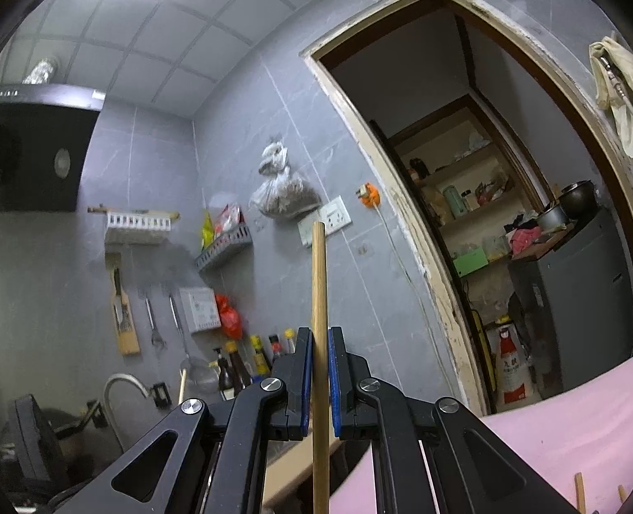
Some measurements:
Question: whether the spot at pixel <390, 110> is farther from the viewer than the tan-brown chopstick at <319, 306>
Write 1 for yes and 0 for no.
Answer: 1

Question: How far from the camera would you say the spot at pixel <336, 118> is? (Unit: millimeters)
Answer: 740mm.

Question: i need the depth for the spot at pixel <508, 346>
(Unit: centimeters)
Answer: 111.1cm.

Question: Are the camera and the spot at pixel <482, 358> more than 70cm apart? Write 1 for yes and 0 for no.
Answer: 1

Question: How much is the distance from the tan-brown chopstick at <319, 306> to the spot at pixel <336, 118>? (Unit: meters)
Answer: 0.772m.

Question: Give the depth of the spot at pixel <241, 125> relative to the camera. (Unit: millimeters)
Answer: 995mm.

